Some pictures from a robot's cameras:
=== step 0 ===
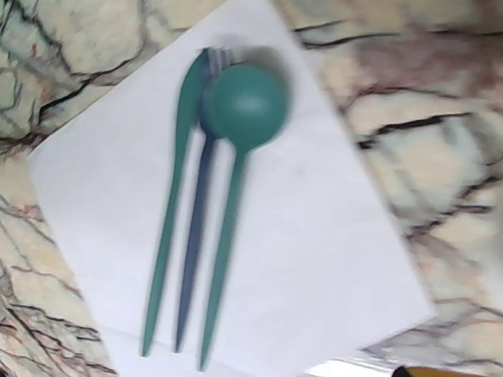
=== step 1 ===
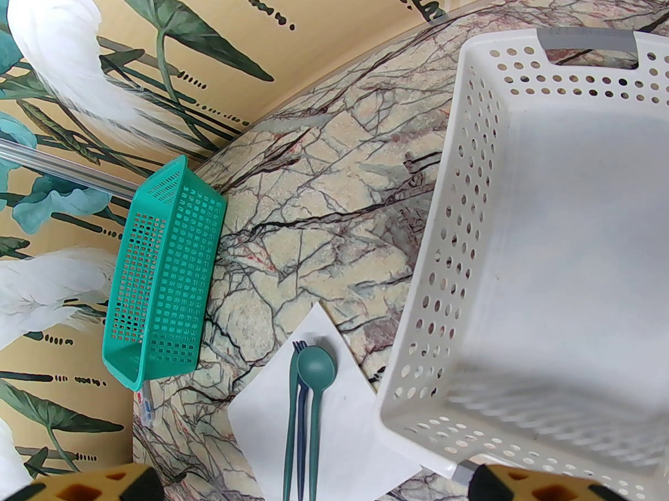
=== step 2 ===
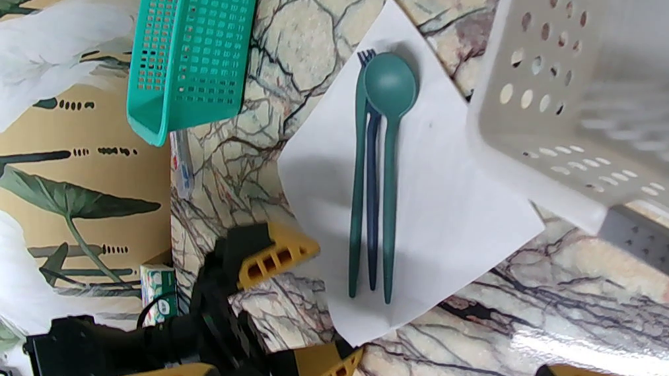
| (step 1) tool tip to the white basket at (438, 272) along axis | 0.140 metres |
